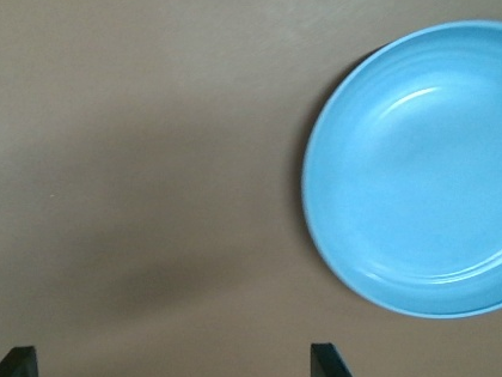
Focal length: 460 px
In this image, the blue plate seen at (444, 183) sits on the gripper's right.
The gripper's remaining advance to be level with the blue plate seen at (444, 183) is 16.2 cm.
